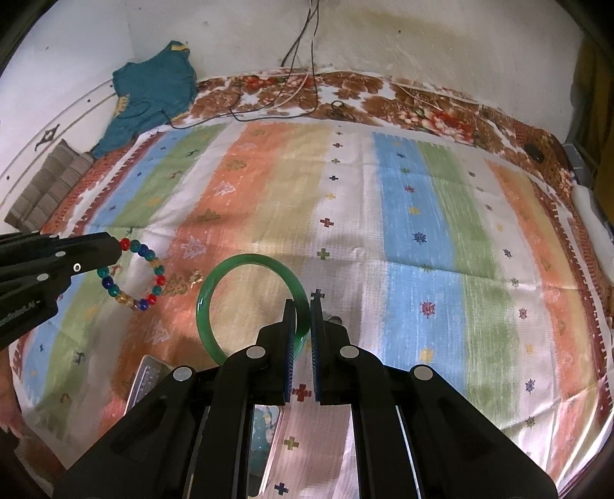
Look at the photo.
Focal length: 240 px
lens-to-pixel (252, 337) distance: 9.8 inches
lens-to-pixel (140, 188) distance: 16.3 inches
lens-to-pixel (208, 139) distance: 20.0 inches
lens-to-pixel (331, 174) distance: 16.2 inches
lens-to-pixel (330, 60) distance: 26.1 inches
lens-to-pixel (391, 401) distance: 2.1 inches
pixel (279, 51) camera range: 25.9 inches
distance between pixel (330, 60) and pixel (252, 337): 36.1 inches
